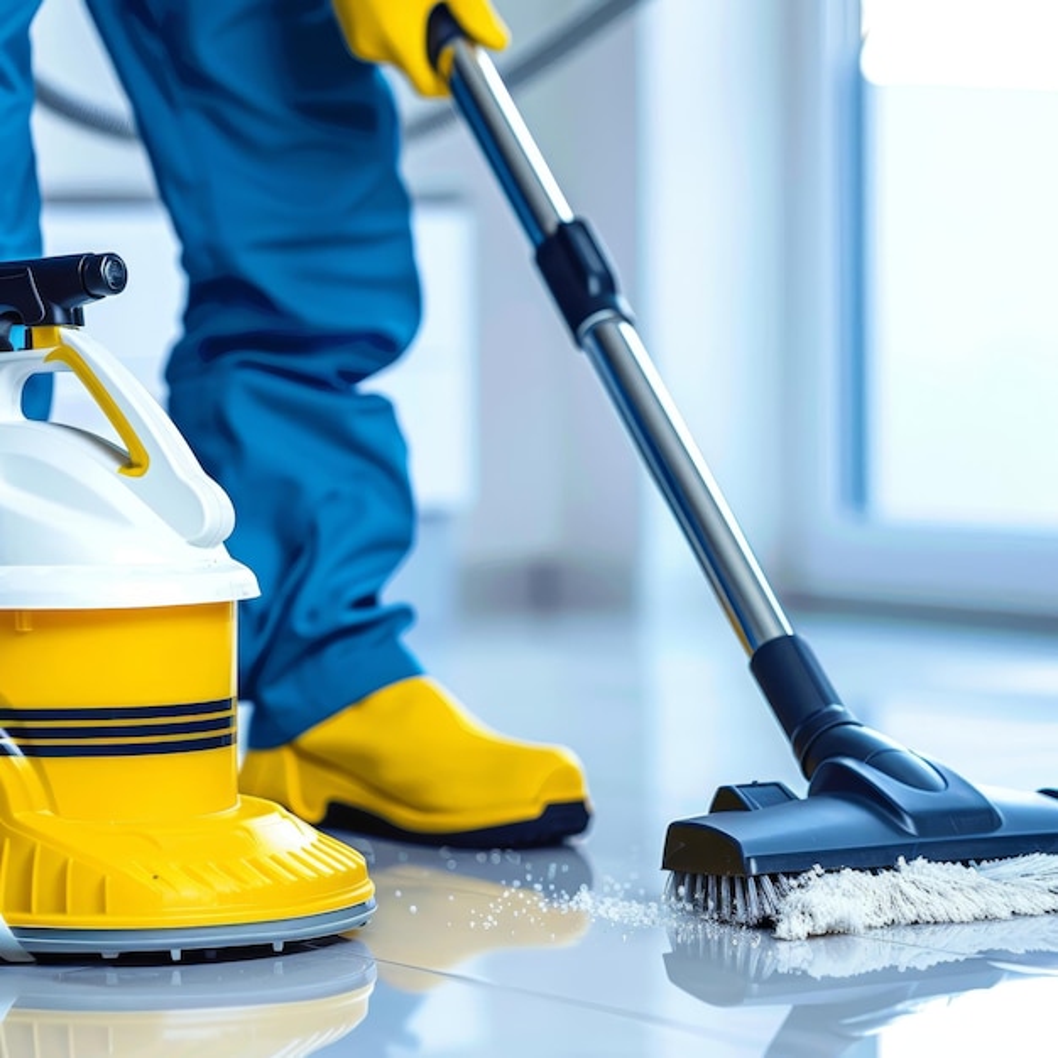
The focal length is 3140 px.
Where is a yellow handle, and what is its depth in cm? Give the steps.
Position in the image: (97, 396)
Opposite edges: (44, 327), (147, 467)
Size in the image = √((147 − 44)² + (467 − 327)²) = 174 px
Physical size ≈ 12.1 cm
Depth = focal length × physical size / size in the image = 3140 × 12.1 / 174 = 218.4 cm
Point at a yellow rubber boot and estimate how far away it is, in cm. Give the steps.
Position in the image: (423, 774)
Opposite edges: (247, 754), (585, 795)
Size in the image = √((585 − 247)² + (795 − 754)²) = 340 px
Physical size ≈ 28.9 cm
Depth = focal length × physical size / size in the image = 3140 × 28.9 / 340 = 266.9 cm
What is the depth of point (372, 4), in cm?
268.1
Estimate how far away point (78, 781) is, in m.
2.165
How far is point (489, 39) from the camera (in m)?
2.719
